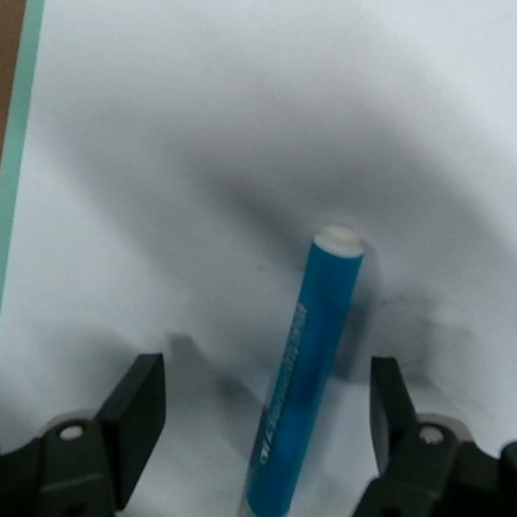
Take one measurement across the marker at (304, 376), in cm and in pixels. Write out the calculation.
Real size ≈ 1.5 cm
Opposite edges: (279, 369), (326, 383)
Size in pixels = √((326 − 279)² + (383 − 369)²) = 49 px
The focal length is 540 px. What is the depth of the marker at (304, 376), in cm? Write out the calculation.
Depth = focal length × real size / size in pixels = 540 × 1.5 / 49 = 16.5 cm
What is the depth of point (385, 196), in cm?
16.4
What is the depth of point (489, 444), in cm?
17.8
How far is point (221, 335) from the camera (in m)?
0.176
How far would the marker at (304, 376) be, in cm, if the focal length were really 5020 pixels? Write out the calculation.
Depth = focal length × real size / size in pixels = 5020 × 1.5 / 49 = 153.7 cm
